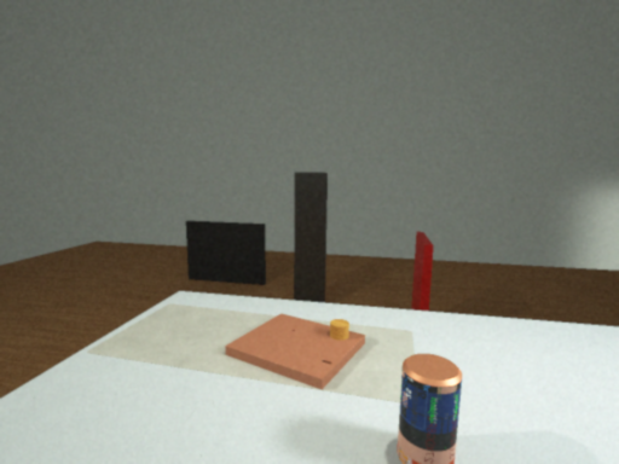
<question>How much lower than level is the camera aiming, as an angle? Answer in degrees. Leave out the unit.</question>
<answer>10</answer>
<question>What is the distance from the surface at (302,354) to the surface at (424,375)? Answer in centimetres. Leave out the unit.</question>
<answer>29</answer>
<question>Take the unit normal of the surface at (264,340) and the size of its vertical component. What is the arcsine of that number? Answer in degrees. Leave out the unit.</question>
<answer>90</answer>
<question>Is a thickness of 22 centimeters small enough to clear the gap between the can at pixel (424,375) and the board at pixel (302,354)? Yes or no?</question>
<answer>No</answer>
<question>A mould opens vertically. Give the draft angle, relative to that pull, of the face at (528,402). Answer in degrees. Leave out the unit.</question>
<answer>90</answer>
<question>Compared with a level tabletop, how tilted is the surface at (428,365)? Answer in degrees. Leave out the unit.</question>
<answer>0</answer>
